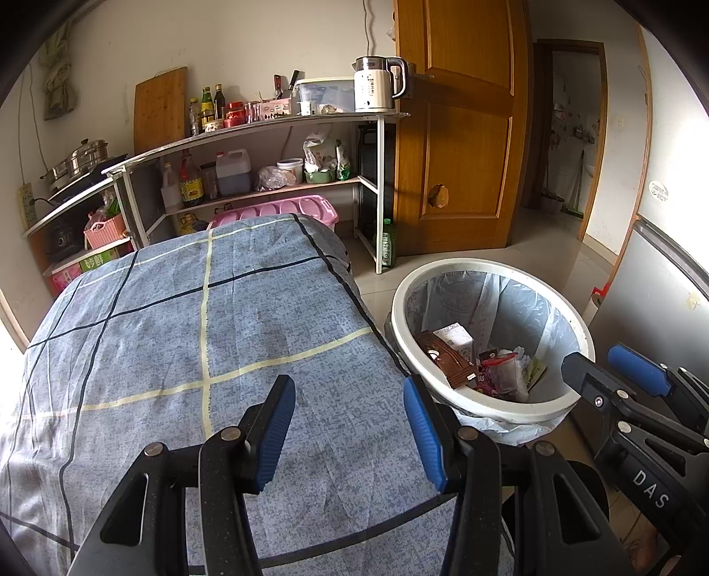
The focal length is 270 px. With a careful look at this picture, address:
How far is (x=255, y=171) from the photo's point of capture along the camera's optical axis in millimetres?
1146

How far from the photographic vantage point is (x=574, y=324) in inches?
9.71

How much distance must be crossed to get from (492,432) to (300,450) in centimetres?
14.0

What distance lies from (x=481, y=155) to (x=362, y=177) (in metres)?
0.627

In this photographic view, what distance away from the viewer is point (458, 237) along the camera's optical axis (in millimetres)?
1367

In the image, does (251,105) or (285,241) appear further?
(251,105)

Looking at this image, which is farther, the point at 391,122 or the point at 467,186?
the point at 467,186

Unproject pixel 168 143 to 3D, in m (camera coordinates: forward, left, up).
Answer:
(0.896, 0.874, 0.794)

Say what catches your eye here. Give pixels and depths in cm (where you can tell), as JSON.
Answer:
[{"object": "pink tub", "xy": [287, 211]}, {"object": "wooden door", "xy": [461, 133], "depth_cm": 100.4}, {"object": "white trash bin", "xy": [544, 410], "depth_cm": 16.5}, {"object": "kettle", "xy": [376, 84], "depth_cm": 70.1}, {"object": "blue checked tablecloth", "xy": [199, 336], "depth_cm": 24.3}, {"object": "brown packet", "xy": [447, 358], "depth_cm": 20.9}]

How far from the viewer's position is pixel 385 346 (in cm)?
23.3

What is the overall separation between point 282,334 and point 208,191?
3.935ft

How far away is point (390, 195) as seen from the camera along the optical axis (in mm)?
1218

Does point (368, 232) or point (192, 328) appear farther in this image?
point (368, 232)

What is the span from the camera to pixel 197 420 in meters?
0.175

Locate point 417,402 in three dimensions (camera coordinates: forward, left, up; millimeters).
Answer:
(94, -24, -34)

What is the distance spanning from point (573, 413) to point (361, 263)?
44.27 inches

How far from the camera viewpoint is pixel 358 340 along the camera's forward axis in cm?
23.7

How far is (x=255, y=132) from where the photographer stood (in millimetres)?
1067
